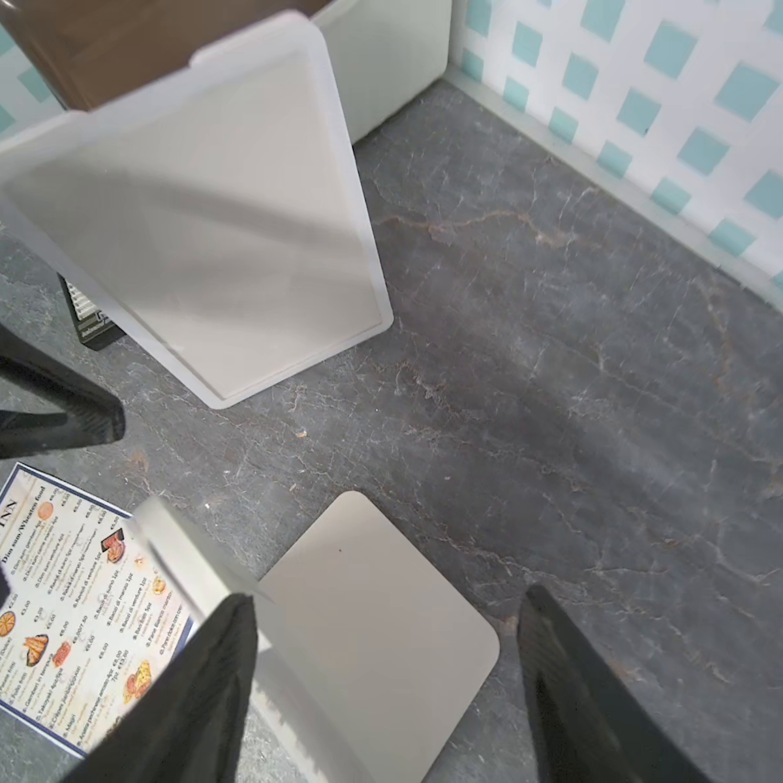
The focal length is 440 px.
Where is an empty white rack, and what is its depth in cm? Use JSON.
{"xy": [205, 223], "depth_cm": 23.9}
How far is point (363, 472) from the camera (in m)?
0.344
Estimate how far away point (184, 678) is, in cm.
7.1
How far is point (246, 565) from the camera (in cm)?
33.3
